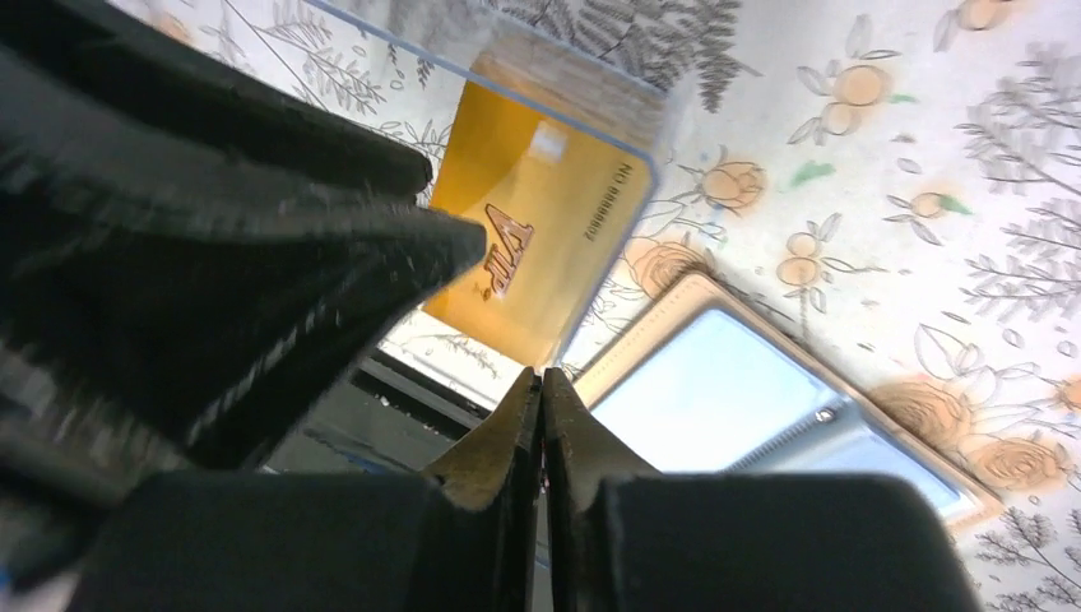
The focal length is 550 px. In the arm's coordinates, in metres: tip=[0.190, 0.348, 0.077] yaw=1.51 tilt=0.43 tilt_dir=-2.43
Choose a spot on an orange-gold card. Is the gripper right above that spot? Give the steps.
Orange-gold card: at (534, 179)
Where the gripper would land: (573, 318)
Error right in the picture ≈ -0.012 m
Error up in the picture ≈ 0.045 m
Picture right, in the arm's axes = (cos(yaw), sin(yaw)) = (cos(1.51), sin(1.51)) = (0.061, 0.998)
Picture up, in the arm's axes = (-sin(yaw), cos(yaw)) = (-0.998, 0.061)
Move = error right × picture right + error up × picture up = -0.012 × (0.061, 0.998) + 0.045 × (-0.998, 0.061) = (-0.046, -0.009) m
Target = tip + move = (0.190, 0.348) + (-0.046, -0.009) = (0.144, 0.339) m
Length of the move = √((-0.046)² + (-0.009)²) = 0.047 m
Lined up (within 0.02 m)? 0.047 ≥ 0.02, so no
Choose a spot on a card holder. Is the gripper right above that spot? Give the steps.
Card holder: at (722, 402)
Where the gripper would land: (573, 318)
Error right in the picture ≈ 0.052 m
Error up in the picture ≈ -0.055 m
Picture right, in the arm's axes = (cos(yaw), sin(yaw)) = (cos(1.51), sin(1.51)) = (0.061, 0.998)
Picture up, in the arm's axes = (-sin(yaw), cos(yaw)) = (-0.998, 0.061)
Move = error right × picture right + error up × picture up = 0.052 × (0.061, 0.998) + (-0.055) × (-0.998, 0.061) = (0.058, 0.049) m
Target = tip + move = (0.190, 0.348) + (0.058, 0.049) = (0.248, 0.397) m
Length of the move = √(0.058² + 0.049²) = 0.076 m
Lined up (within 0.02 m)? 0.076 ≥ 0.02, so no
